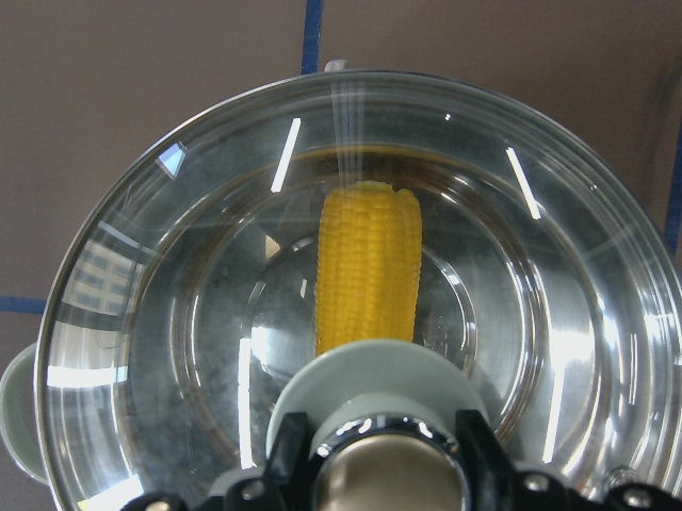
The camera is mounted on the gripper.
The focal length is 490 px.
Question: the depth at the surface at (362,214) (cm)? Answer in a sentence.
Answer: The depth of the surface at (362,214) is 22.1 cm.

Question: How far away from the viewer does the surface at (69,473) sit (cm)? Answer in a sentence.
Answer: The surface at (69,473) is at a depth of 18.5 cm.

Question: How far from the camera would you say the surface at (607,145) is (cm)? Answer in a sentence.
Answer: From the viewpoint of this photo, the surface at (607,145) is 31.0 cm away.

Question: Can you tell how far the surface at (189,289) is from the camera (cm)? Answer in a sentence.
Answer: The surface at (189,289) has a depth from the camera of 23.9 cm.

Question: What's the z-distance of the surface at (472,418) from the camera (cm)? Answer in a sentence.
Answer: From the lens, the surface at (472,418) is about 14.5 cm away.

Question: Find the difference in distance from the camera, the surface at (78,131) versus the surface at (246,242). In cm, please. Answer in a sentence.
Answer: The distance from the camera to the surface at (78,131) exceeds that to the surface at (246,242) by 5.6 cm.

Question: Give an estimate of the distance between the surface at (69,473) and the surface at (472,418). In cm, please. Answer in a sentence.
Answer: The surface at (69,473) and the surface at (472,418) are 15.2 cm apart.

